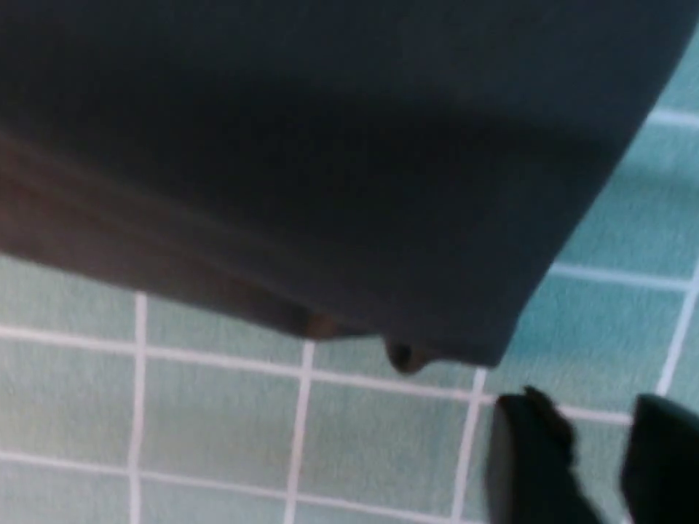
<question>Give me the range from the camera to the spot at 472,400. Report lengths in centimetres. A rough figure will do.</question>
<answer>approximately 18 cm</answer>
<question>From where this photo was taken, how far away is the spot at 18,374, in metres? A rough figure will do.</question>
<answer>approximately 0.19 m</answer>
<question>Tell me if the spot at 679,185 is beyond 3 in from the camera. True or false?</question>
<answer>true</answer>
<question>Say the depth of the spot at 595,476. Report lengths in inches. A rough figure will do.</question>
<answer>approximately 7 in</answer>
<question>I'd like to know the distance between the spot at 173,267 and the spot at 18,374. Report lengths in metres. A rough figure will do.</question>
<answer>approximately 0.06 m</answer>
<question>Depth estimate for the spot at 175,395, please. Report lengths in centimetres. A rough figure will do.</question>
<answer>approximately 19 cm</answer>
